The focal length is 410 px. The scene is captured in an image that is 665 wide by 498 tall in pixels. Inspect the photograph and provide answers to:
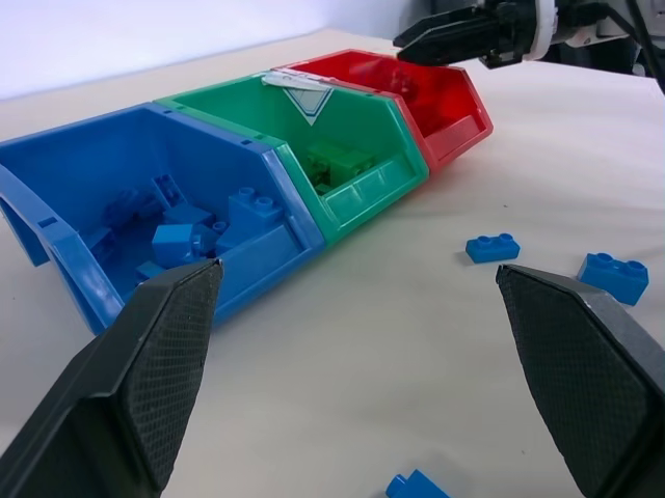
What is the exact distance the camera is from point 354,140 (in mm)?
336

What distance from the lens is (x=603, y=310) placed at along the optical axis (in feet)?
0.23

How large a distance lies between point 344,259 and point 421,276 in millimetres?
52

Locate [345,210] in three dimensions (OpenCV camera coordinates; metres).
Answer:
(0.009, -0.026, 0.262)

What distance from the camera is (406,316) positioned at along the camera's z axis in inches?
9.22

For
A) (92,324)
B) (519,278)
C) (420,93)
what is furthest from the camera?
(420,93)

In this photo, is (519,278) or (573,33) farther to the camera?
(573,33)

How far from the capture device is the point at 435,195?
1.119ft

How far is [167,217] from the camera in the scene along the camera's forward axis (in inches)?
11.81

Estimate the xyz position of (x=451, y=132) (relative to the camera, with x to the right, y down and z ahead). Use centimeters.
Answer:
(10.4, -10.2, 35.2)

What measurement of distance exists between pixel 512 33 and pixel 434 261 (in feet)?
0.62

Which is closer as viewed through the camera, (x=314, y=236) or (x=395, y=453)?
(x=395, y=453)

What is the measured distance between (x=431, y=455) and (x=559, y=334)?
113mm

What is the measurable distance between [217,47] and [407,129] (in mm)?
585

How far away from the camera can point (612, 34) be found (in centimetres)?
30.0

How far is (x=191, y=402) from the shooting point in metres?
0.08

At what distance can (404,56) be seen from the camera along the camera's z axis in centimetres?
35.3

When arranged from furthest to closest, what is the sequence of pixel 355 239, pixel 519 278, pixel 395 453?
pixel 355 239 > pixel 395 453 > pixel 519 278

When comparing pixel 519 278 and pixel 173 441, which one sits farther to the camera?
pixel 519 278

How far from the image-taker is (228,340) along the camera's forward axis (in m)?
0.23

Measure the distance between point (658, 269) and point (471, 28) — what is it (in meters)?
0.22

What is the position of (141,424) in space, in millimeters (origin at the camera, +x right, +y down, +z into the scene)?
(-29, 26, 62)

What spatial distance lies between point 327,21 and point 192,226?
0.83 m
